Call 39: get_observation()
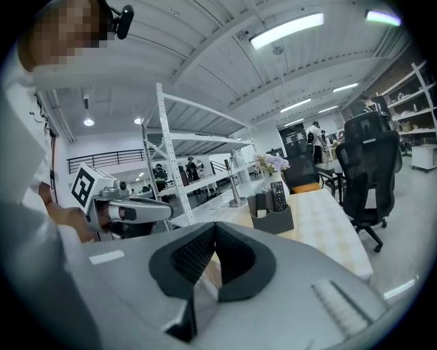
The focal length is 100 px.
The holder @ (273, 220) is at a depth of 14 inches.
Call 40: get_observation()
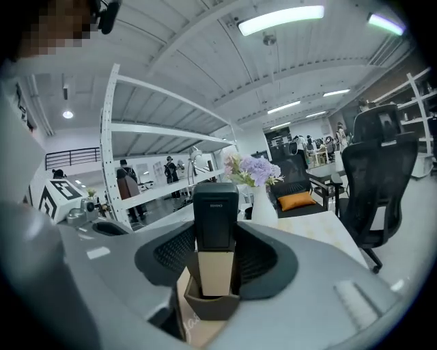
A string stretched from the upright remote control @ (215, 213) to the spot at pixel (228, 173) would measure 12 inches.
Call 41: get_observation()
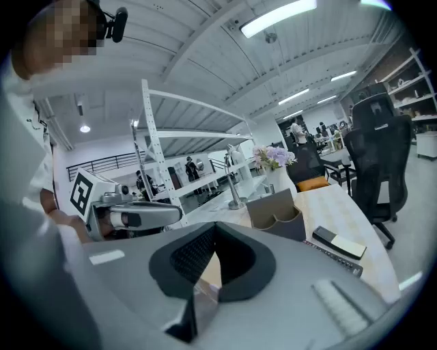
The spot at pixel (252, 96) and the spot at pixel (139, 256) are 156 inches apart.
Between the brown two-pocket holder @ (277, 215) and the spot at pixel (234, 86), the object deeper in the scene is the spot at pixel (234, 86).
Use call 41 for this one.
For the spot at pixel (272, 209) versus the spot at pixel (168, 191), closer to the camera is the spot at pixel (272, 209).
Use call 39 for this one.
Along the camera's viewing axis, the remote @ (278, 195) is 15 inches out.
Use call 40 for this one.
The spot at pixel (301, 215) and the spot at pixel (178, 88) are 110 inches apart.
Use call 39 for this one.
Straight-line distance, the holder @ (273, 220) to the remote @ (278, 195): 4 inches.
